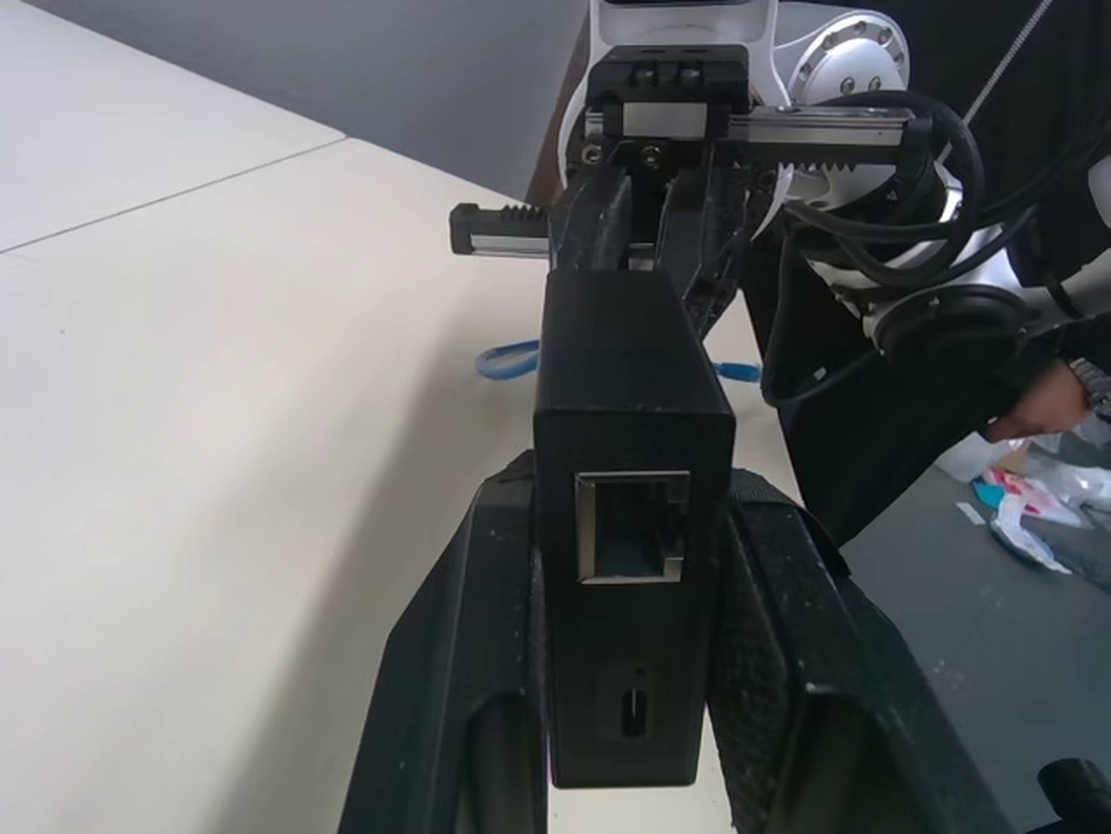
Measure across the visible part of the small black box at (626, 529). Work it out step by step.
True span ≈ 1.9 cm
Edges: (539, 529), (717, 529)
Span in the image = 717 − 539 = 178 px
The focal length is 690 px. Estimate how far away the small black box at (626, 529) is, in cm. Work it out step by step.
Distance = focal length × true span / span in the image = 690 × 1.9 / 178 = 7.4 cm
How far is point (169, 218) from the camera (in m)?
0.358
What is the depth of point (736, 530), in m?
0.073
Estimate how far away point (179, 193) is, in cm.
39.0
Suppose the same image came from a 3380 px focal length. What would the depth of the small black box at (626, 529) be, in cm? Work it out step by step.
Distance = focal length × true span / span in the image = 3380 × 1.9 / 178 = 36.1 cm
